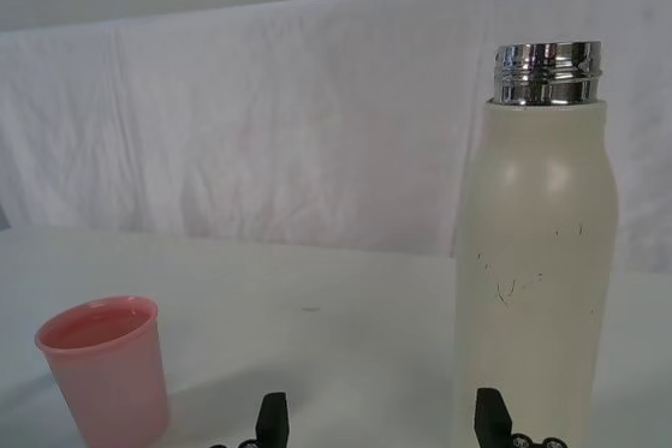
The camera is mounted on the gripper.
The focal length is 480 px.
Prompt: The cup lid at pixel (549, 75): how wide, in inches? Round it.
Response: 1 inch

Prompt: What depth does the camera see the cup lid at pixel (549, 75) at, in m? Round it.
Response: 0.19 meters

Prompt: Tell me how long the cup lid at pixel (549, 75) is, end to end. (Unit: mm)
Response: 41 millimeters

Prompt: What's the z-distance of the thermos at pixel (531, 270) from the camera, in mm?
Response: 197 millimeters

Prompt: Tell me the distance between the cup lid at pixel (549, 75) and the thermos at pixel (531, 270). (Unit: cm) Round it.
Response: 8 centimeters

